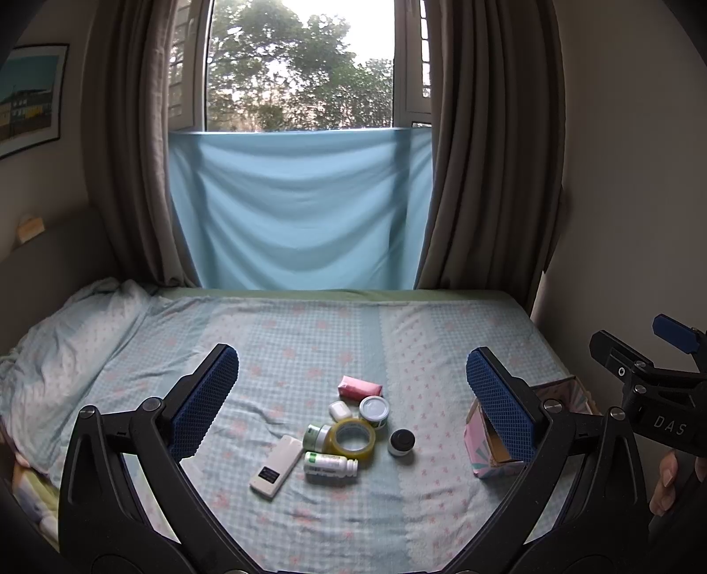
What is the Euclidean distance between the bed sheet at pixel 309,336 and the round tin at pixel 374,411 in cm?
35.3 centimetres
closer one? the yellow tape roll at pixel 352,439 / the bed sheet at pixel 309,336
the yellow tape roll
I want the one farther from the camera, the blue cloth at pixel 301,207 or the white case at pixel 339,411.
the blue cloth
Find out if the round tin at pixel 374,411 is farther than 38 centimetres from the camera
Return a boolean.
true
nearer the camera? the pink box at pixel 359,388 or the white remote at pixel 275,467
the white remote
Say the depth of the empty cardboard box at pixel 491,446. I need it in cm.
39.7 centimetres
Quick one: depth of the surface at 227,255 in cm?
123.0 centimetres
